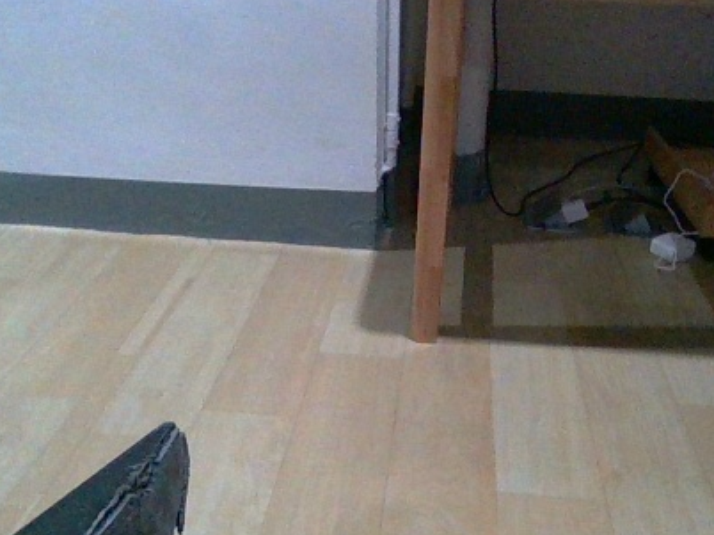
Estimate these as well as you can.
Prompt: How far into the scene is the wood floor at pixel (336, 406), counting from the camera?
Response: 91.2 cm

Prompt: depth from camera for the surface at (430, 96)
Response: 83.6 cm

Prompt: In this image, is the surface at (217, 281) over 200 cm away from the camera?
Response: No

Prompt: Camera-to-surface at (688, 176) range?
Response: 135.1 cm

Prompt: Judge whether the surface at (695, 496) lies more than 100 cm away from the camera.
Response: No

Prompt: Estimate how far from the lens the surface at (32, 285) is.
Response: 115.5 cm

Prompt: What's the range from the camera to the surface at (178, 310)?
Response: 109.9 cm

